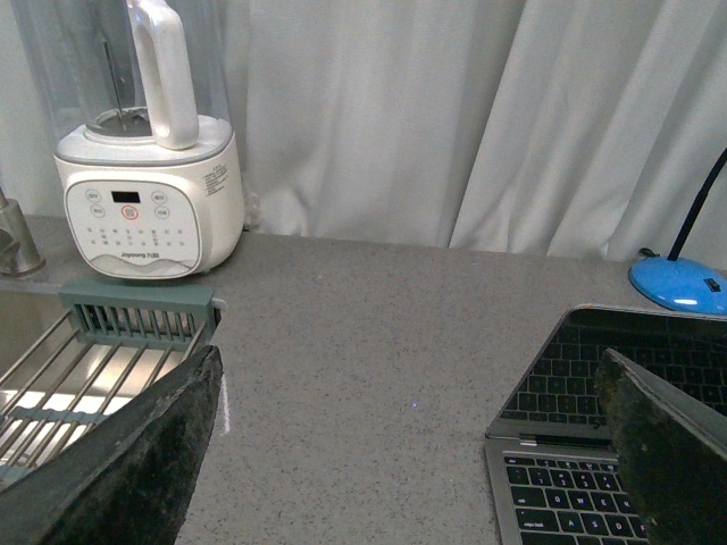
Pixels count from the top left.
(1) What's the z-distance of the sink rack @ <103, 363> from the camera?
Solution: Roughly 0.567 metres
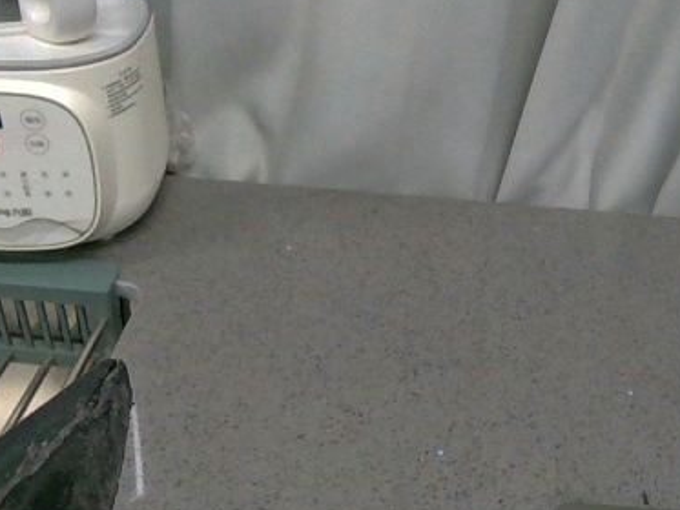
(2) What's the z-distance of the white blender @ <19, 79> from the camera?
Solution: Roughly 0.505 metres
